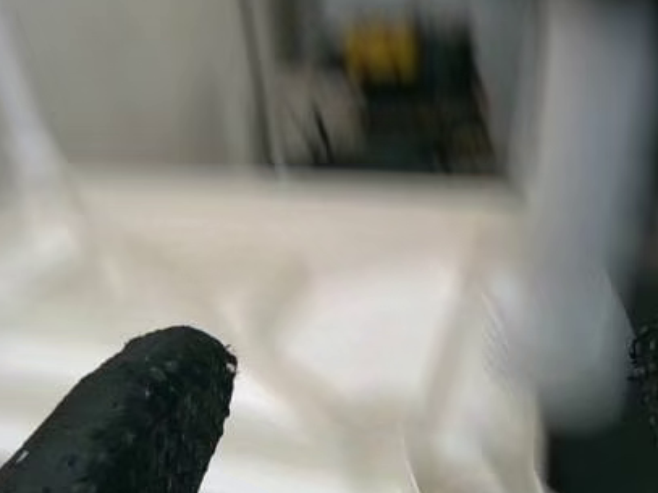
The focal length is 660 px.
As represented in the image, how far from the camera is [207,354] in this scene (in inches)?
3.65

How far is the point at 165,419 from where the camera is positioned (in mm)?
76

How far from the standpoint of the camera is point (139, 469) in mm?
68

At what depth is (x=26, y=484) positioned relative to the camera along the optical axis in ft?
0.198

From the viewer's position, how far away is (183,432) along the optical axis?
0.262 feet

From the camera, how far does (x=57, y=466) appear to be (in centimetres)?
6.2

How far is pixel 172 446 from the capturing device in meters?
0.076
